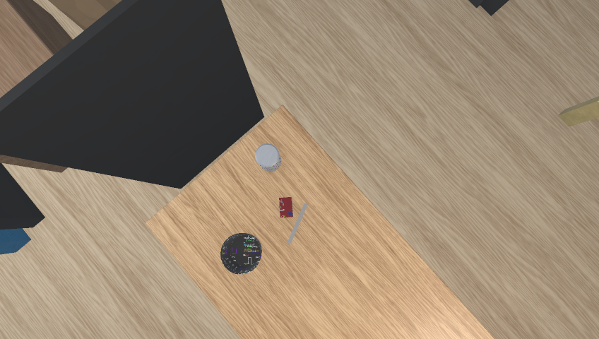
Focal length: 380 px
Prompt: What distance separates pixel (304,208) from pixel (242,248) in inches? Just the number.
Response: 8.5

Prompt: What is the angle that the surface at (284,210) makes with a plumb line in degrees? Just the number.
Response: 90

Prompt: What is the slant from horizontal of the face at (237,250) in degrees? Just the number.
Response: 0

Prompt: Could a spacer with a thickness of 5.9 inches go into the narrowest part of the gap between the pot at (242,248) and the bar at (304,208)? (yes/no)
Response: no

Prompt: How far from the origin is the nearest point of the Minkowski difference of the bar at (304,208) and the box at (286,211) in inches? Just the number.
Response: 0.6

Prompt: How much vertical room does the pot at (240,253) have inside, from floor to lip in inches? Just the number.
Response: 3.7

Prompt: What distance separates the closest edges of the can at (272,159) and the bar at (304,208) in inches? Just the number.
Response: 5.1

